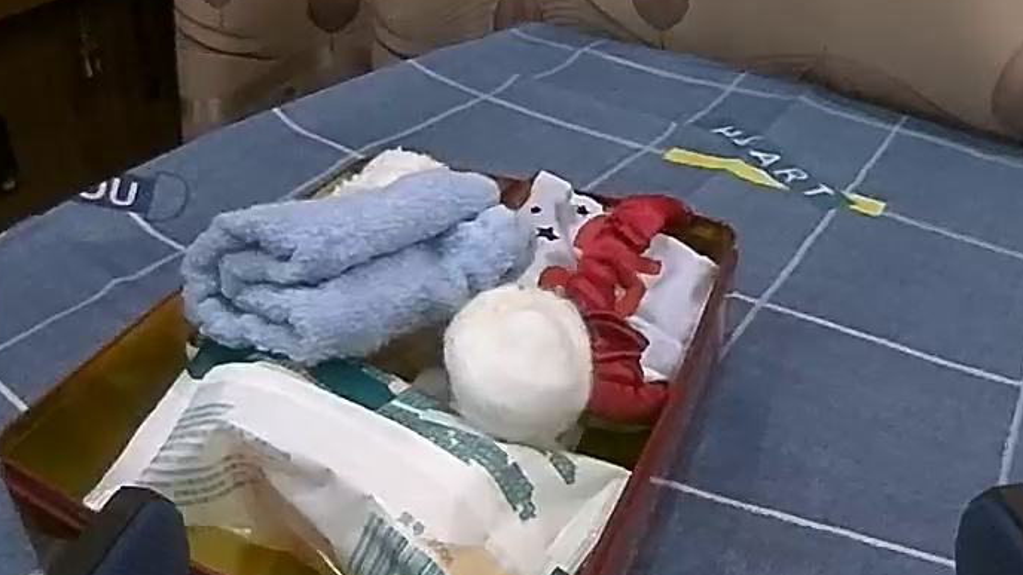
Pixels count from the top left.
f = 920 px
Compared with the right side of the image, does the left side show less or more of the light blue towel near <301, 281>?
More
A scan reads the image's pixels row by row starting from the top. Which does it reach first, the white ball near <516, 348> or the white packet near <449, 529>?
The white ball
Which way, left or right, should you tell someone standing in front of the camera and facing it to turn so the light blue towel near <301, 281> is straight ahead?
Right
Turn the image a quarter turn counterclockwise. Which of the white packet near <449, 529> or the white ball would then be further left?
The white ball
